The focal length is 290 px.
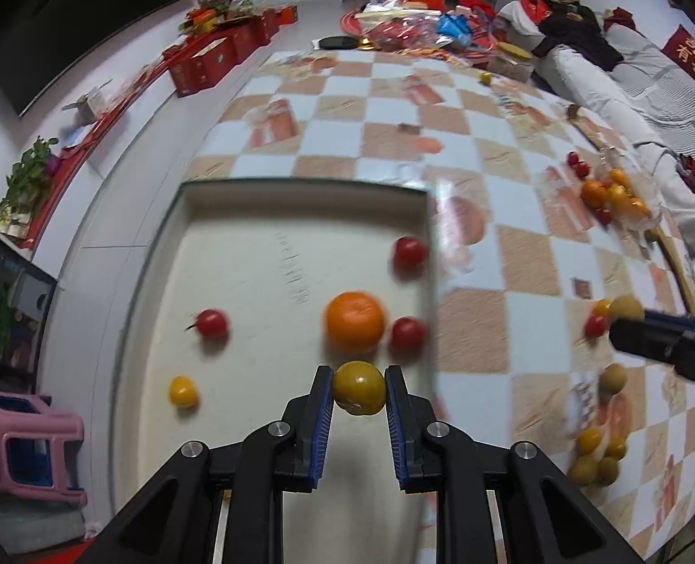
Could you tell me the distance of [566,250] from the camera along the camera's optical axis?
222 mm

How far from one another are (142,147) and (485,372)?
1.838m

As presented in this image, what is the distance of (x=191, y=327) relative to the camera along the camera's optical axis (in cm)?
19.3

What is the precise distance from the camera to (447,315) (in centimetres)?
20.0

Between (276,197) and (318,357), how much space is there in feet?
0.435

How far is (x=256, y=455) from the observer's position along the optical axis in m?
0.065

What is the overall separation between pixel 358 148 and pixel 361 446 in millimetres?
268

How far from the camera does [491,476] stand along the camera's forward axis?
0.193 ft

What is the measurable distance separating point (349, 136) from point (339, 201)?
111mm

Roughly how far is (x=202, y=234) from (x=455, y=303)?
0.710 ft

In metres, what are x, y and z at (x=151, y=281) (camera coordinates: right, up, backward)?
(-0.153, 0.003, -0.188)

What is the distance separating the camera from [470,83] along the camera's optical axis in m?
0.353

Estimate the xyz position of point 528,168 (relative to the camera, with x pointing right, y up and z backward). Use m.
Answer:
(0.207, 0.136, -0.268)

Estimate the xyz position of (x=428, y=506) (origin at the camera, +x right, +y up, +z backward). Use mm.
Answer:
(52, -149, -143)

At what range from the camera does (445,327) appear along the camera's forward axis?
19.6cm

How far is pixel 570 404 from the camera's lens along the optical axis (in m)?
0.164

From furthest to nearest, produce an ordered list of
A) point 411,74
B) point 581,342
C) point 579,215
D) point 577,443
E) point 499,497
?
point 411,74
point 579,215
point 581,342
point 577,443
point 499,497

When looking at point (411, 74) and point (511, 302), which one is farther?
point (411, 74)

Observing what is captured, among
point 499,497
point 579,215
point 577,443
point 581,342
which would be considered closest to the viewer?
point 499,497

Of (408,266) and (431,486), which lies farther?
(408,266)

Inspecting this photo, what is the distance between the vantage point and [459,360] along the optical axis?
18.6cm

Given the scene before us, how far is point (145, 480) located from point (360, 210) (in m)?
0.282
